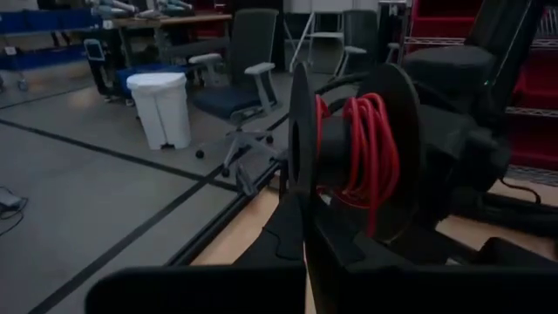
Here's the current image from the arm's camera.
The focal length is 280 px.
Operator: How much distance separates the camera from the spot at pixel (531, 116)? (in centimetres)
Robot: 160.5 cm.
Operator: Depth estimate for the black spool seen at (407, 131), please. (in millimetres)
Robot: 99 mm.
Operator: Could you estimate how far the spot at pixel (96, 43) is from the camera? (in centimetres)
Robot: 331.4 cm.
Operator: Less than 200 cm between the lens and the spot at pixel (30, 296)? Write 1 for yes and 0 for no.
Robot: 1
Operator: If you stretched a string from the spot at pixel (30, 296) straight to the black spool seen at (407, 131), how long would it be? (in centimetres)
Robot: 174.7 cm.
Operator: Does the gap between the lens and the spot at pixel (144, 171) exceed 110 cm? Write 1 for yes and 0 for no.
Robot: 1
